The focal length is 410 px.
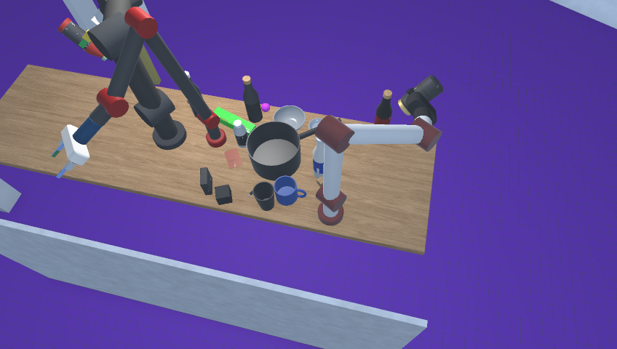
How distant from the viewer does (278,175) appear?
1.538m

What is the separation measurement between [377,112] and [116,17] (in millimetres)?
920

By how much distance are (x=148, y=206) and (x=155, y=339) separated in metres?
0.800

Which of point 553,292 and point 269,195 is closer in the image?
point 269,195

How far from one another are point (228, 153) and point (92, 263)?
2.247 ft

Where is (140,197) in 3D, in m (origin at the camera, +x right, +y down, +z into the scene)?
(-1.061, 0.144, 2.593)

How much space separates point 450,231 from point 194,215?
5.017 feet

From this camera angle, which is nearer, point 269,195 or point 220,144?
point 269,195

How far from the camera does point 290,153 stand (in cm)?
162.8

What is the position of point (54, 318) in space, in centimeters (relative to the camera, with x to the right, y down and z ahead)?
(-137.8, 78.1, 223.6)

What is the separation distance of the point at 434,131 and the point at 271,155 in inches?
26.94

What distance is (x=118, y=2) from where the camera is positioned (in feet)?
4.265

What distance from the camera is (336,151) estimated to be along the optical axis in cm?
105.2

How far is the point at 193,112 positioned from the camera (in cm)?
171.2

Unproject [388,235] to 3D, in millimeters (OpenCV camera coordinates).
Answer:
(282, 213, 1445)

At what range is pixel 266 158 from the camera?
1.618 meters

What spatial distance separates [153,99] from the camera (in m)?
1.453

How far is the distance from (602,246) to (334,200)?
1897mm

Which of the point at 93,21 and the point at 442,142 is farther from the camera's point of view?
the point at 442,142

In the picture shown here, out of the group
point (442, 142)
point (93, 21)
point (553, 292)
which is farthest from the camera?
point (442, 142)

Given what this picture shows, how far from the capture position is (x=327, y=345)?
196.8 centimetres

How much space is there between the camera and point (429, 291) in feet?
7.342

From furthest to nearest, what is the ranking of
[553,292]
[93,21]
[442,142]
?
[442,142] > [553,292] > [93,21]
